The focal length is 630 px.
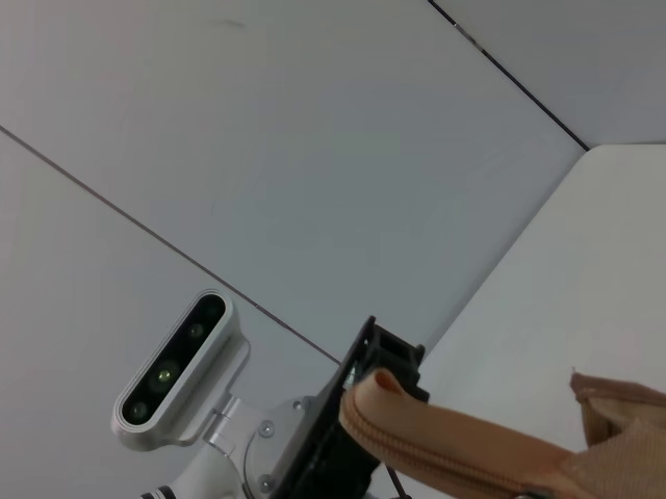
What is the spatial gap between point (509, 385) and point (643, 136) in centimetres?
29.1

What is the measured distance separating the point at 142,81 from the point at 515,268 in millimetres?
459

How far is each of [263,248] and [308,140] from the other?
0.134m

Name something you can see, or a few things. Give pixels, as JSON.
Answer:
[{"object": "khaki zipper tape", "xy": [458, 450]}]

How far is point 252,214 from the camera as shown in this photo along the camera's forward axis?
0.718 m

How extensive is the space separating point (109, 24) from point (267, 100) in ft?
0.580

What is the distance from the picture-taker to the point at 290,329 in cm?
75.4

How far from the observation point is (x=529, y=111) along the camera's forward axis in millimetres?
756

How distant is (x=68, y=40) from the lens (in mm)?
652

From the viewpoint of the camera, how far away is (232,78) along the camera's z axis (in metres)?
0.689

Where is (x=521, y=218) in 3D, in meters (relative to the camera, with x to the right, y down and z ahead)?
(0.224, -0.040, 0.779)

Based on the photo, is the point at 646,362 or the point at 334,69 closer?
the point at 646,362

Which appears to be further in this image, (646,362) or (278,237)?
(278,237)

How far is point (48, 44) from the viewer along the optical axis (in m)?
0.649

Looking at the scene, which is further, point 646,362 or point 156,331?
point 156,331

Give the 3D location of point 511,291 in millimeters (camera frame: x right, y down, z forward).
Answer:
(190, 45, 700)

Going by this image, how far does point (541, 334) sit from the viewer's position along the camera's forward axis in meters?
0.611

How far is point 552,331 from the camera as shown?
600 mm
